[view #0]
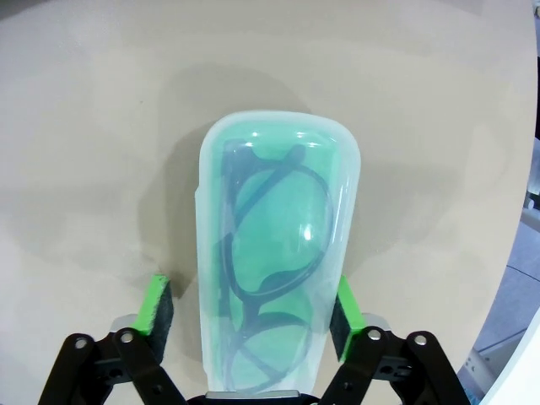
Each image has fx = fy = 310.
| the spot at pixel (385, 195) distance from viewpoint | 146 millimetres |
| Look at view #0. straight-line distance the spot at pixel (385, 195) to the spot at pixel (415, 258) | 48 millimetres |
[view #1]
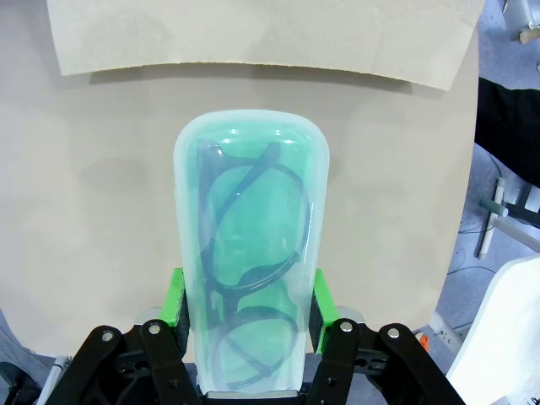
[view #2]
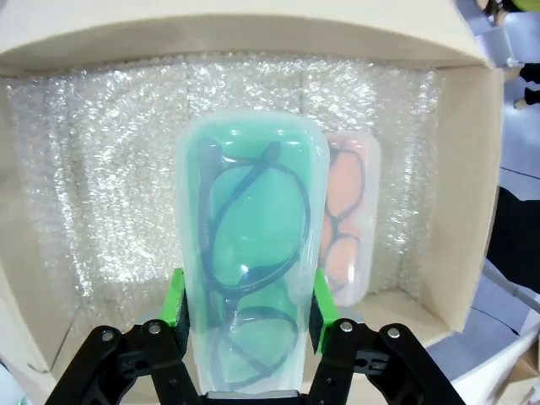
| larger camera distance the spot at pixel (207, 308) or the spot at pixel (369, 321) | The spot at pixel (369, 321) |
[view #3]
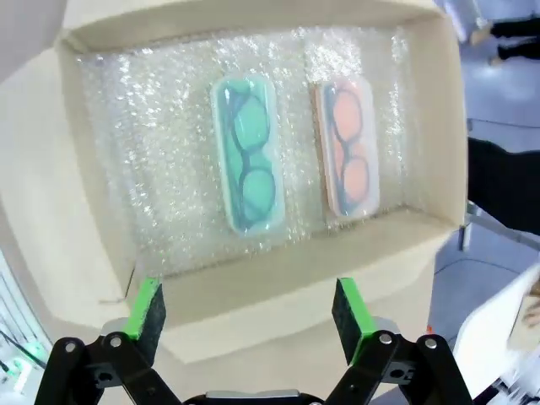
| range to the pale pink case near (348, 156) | 323 millimetres |
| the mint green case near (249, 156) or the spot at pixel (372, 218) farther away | The spot at pixel (372, 218) |
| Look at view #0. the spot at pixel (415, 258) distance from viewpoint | 164 millimetres |
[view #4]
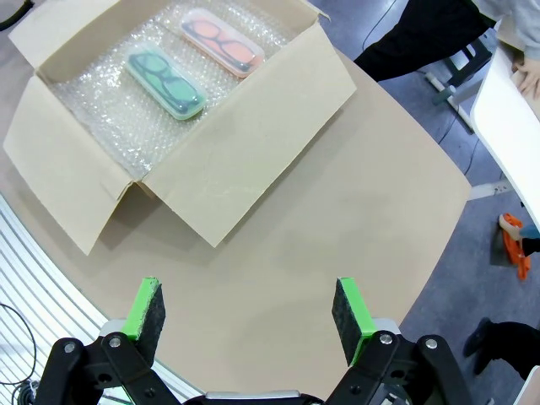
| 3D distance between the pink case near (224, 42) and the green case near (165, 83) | 120 millimetres |
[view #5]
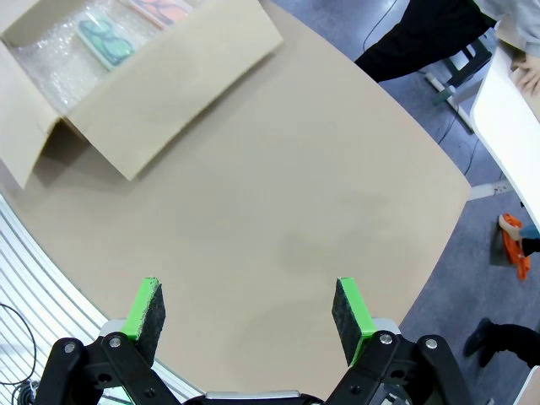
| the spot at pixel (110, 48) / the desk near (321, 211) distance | 444 millimetres |
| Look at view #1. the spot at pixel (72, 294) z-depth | 284 millimetres |
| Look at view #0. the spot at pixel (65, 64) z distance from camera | 104 millimetres |
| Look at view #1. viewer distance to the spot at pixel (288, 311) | 122 millimetres |
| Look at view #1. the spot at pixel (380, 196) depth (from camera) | 304 millimetres |
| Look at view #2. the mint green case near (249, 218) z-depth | 112 millimetres |
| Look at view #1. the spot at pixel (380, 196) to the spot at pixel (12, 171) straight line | 385 millimetres |
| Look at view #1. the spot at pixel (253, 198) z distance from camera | 109 millimetres |
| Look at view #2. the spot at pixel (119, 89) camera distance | 202 millimetres |
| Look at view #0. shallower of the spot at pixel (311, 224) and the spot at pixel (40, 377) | The spot at pixel (311, 224) |
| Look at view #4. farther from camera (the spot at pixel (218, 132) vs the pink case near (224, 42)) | The pink case near (224, 42) |
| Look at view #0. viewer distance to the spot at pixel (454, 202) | 155 millimetres |
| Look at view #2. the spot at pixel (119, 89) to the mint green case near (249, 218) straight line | 170 millimetres |
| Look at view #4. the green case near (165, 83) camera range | 410 millimetres |
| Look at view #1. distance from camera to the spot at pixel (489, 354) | 508 millimetres |
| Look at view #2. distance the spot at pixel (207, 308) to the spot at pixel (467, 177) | 235 millimetres |
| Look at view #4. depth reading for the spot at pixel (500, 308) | 1592 millimetres |
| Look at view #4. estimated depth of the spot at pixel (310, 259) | 453 millimetres |
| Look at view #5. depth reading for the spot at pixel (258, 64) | 480 millimetres |
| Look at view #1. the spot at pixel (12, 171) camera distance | 230 millimetres |
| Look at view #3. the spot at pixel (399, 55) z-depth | 314 millimetres |
